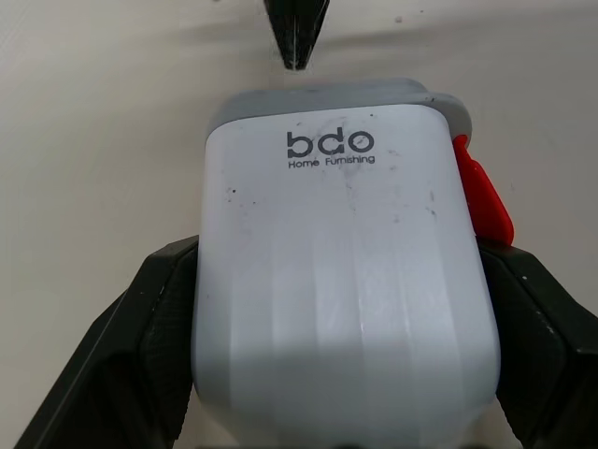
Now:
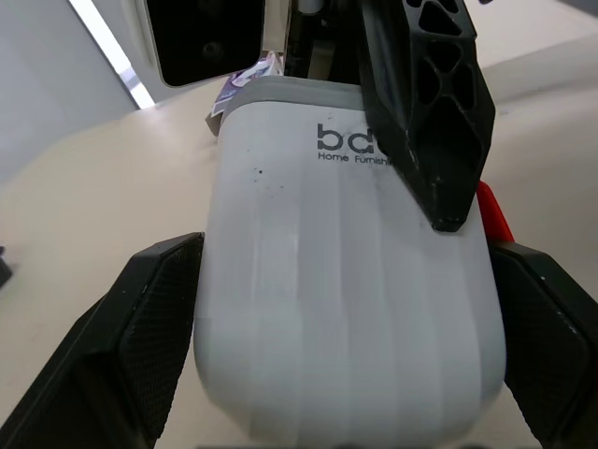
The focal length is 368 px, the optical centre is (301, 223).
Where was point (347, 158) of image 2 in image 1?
moved
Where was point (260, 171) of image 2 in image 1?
moved
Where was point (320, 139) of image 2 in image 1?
moved
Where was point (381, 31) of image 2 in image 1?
out of view
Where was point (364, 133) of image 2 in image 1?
moved
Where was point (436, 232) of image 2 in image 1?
moved
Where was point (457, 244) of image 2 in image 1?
moved
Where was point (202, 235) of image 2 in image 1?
on the gripper
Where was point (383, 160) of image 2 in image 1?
moved
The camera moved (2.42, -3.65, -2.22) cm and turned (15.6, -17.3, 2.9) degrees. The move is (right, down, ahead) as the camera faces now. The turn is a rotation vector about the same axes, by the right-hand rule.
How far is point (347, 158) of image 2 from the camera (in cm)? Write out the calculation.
In image 1: it moved, so can't triangulate
Estimated depth ≈ 8.2 cm
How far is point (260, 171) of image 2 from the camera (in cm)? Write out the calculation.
In image 1: it moved, so can't triangulate
Estimated depth ≈ 8.2 cm
